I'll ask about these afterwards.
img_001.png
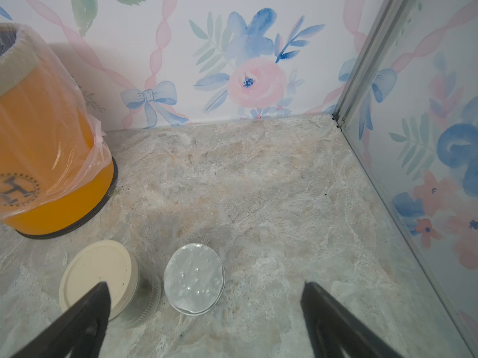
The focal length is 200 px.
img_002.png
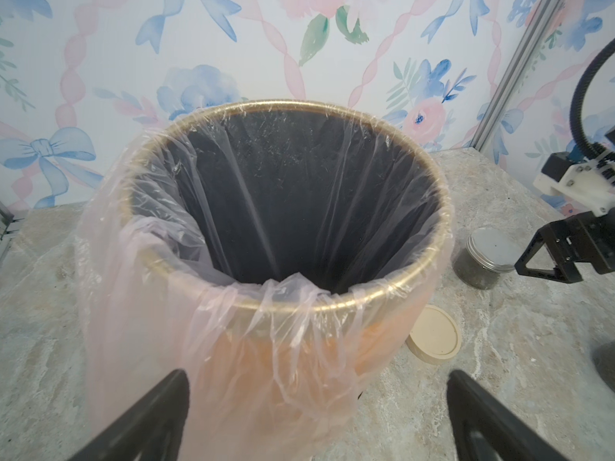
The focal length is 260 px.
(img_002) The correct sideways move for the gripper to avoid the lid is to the left.
